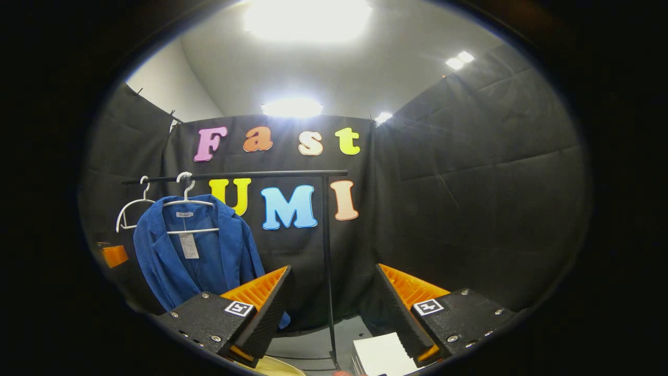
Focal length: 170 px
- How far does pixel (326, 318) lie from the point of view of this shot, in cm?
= 98.8
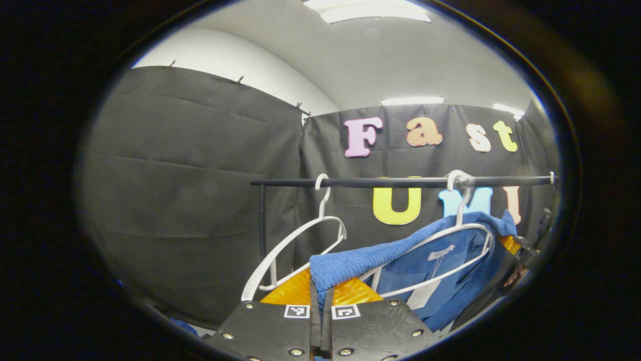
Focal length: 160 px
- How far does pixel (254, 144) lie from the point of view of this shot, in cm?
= 93.0
